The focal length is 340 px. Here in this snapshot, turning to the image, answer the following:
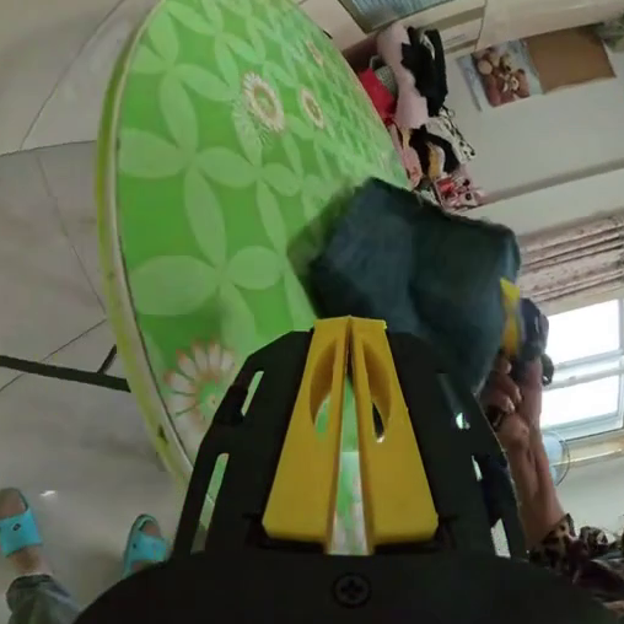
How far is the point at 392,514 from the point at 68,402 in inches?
40.11

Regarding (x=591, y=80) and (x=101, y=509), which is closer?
(x=101, y=509)

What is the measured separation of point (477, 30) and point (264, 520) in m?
2.122

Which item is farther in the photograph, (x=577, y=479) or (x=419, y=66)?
(x=577, y=479)

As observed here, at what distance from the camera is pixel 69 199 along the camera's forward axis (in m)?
0.906

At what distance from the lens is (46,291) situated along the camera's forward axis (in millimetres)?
802

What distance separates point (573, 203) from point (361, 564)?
9.232ft

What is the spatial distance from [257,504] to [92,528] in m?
1.039

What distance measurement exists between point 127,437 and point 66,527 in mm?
325

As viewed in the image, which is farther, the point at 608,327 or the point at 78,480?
the point at 608,327

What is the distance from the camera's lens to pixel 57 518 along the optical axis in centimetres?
64.5

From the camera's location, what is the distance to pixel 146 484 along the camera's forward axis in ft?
3.023

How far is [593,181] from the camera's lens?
6.110 feet

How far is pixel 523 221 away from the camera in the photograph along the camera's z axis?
84.84 inches

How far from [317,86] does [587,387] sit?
12.295 feet

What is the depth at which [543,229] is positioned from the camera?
83.42 inches

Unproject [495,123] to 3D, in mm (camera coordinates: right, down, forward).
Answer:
(1285, -1368, 2041)

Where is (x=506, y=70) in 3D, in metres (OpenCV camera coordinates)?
(1.321, -1.714, 1.829)

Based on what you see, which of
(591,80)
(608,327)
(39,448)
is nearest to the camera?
(39,448)

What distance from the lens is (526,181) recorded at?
210.0cm

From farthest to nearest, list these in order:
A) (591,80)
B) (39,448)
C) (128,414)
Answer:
1. (591,80)
2. (128,414)
3. (39,448)

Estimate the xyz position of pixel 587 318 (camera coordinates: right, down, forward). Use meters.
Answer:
(2.509, 0.035, 2.523)

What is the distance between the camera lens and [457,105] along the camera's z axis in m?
2.085
